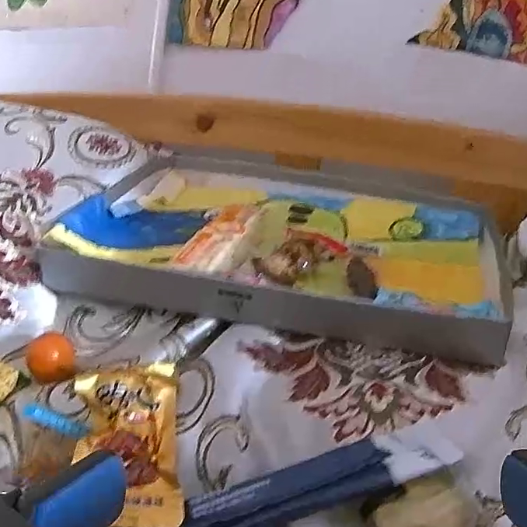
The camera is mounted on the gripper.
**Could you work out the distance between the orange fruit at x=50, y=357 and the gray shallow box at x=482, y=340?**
About 11.2 in.

